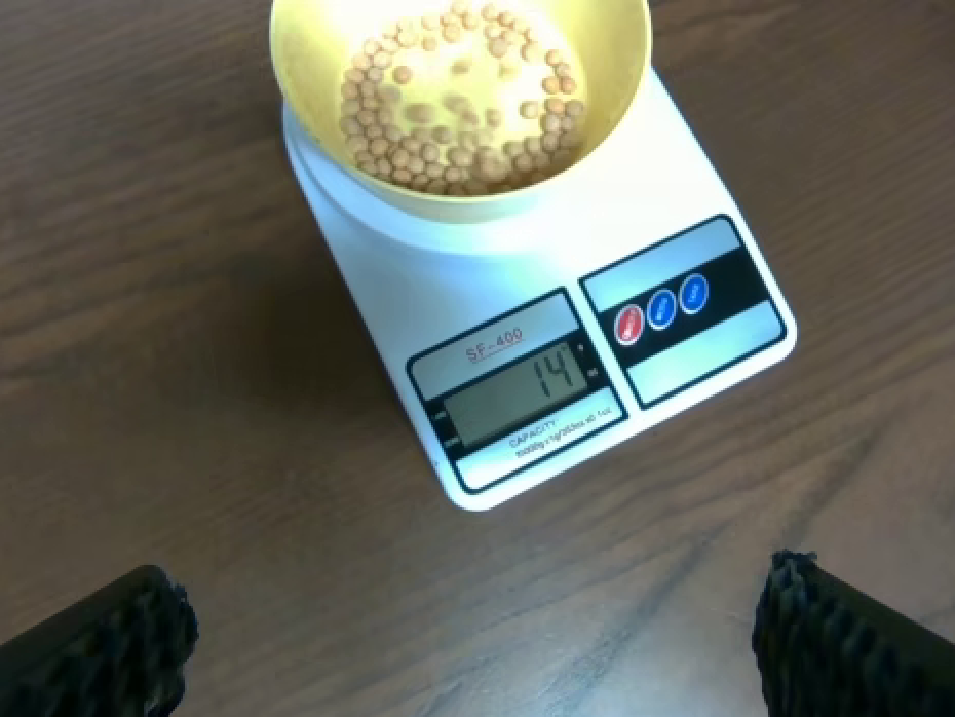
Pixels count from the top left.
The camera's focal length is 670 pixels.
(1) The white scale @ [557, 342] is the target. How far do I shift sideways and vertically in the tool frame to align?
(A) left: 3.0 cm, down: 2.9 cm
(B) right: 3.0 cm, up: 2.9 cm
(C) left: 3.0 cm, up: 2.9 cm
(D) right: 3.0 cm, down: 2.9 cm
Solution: D
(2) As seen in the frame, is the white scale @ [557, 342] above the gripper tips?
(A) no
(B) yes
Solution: B
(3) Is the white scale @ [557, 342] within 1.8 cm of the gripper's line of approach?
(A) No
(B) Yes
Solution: A
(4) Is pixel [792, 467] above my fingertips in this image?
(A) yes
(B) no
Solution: A
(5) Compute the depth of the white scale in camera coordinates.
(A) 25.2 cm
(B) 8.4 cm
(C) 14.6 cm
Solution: A
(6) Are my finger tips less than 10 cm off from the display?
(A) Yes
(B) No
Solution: B
